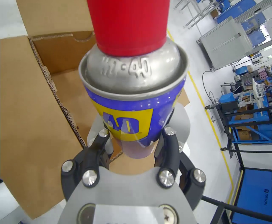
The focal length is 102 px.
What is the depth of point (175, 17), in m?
2.37
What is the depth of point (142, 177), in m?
0.06
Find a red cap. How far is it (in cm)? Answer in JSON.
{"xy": [129, 25], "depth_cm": 4.0}
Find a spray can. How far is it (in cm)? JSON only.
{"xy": [136, 99], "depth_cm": 5.0}
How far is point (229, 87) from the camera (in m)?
3.20
